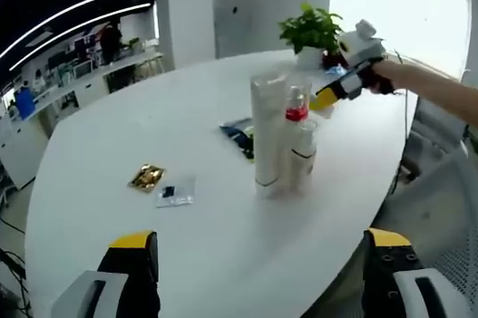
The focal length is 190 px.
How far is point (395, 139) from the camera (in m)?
0.419
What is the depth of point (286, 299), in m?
0.171
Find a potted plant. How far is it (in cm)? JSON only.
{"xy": [311, 33], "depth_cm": 76.3}
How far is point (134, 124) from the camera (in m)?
0.494
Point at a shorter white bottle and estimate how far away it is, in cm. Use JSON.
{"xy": [303, 146], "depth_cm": 23.9}
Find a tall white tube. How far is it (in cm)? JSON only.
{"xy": [267, 87], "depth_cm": 19.0}
